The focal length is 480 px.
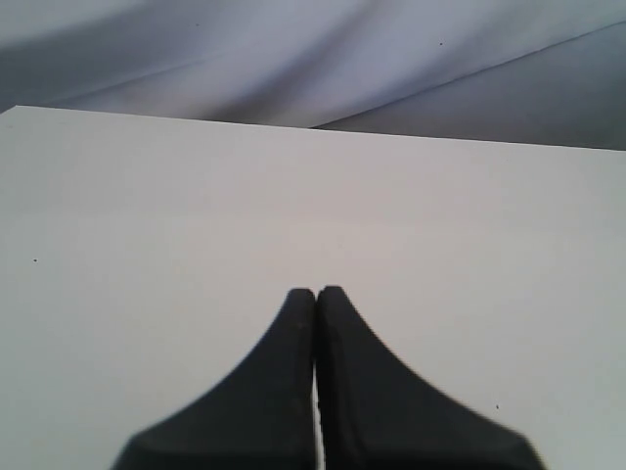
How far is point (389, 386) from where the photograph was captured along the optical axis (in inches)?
2.85

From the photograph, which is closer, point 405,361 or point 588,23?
point 405,361

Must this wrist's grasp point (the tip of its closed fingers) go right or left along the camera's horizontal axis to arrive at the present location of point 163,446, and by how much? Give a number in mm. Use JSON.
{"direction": "left", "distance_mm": 18}

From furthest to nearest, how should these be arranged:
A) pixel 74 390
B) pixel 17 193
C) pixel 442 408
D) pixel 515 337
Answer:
1. pixel 17 193
2. pixel 515 337
3. pixel 74 390
4. pixel 442 408

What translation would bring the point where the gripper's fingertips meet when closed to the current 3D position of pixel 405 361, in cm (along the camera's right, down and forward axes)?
(6.6, 7.5, 22.9)

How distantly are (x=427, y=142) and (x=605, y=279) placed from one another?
0.996ft

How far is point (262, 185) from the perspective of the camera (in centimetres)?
55.8

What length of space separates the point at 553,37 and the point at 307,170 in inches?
21.96

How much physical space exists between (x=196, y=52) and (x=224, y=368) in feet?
2.348

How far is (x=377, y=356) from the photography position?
3.25 inches

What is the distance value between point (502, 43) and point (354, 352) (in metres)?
0.902

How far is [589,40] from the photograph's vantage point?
84.6cm

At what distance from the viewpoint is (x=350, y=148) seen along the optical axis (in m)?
0.650

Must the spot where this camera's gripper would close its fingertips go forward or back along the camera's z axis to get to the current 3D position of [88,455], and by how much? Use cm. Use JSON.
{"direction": "forward", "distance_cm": 16.4}

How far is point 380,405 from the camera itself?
0.215ft

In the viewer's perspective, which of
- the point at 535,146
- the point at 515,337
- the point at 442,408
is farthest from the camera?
the point at 535,146

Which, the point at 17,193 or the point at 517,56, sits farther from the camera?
the point at 517,56

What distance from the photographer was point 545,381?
0.338 meters

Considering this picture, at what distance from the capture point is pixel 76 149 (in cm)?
61.9

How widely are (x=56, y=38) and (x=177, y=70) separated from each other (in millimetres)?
218

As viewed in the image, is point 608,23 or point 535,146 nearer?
point 535,146

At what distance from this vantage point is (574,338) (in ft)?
1.222

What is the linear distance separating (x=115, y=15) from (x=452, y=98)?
63.3cm

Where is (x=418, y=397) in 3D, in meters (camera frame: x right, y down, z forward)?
(0.015, 0.026, 0.069)

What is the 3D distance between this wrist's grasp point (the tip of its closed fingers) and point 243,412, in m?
0.057

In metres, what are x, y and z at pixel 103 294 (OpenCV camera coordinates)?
(-0.170, 0.066, 0.397)

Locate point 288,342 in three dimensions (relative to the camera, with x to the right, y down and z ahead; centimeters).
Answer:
(-0.4, 2.4, 8.8)
